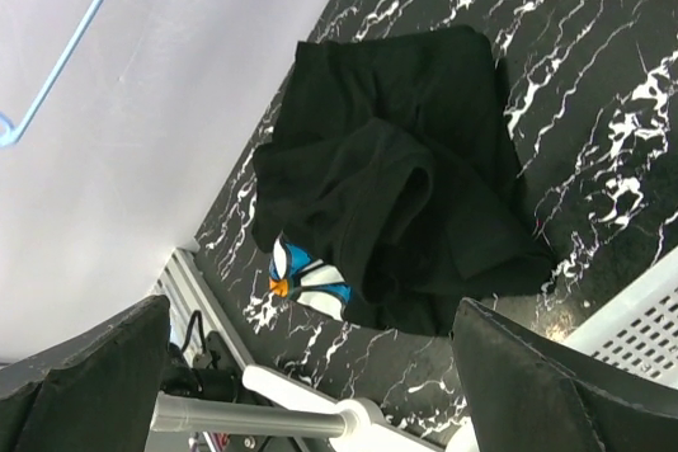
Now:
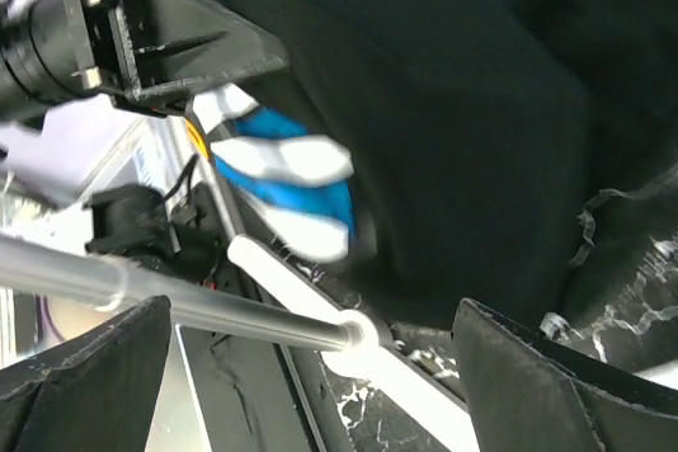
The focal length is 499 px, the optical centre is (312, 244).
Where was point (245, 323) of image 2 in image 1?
[253, 422]
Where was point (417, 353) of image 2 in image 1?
[403, 421]
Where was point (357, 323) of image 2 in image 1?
[351, 409]
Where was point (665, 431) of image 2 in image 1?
on the gripper
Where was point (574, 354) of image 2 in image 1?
on the gripper
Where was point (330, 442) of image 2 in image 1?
out of view
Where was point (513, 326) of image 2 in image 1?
on the gripper
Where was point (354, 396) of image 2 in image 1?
out of view
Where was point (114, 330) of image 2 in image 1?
on the gripper
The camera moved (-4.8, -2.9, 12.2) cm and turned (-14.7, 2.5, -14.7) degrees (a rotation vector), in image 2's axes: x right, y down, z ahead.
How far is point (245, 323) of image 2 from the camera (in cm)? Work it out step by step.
In image 1: (253, 422)
Lens distortion: small
Corrected for the turn = (253, 422) rotated by (14.7, -2.5, 14.7) degrees = (209, 267)
Parallax in y = 267 - 323 = -56 px
Pixels from centre = 267 - 244 = 23 px
Depth = (focal length · move down - pixels from centre · move ahead) / parallax = (499 · (-2.9) - 23 · 12.2) / (-56) = (-1447.1 - 280.6) / (-56) = -1727.7 / (-56) = 30.9 cm
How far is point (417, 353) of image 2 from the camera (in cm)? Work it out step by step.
In image 1: (403, 421)
Lens distortion: small
Corrected for the turn = (403, 421) rotated by (14.7, -2.5, 14.7) degrees = (347, 300)
Parallax in x = 347 - 417 = -70 px
Pixels from centre = 347 - 312 = 35 px
Depth = (focal length · move right - pixels from centre · move ahead) / parallax = (499 · (-4.8) - 35 · 12.2) / (-70) = (-2395.2 - 427) / (-70) = -2822.2 / (-70) = 40.3 cm
